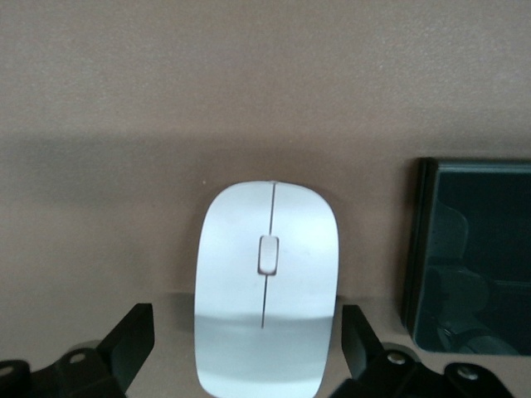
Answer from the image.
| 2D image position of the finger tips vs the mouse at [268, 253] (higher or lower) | Lower |
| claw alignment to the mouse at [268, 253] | Right: 0 in, up: 2 in |
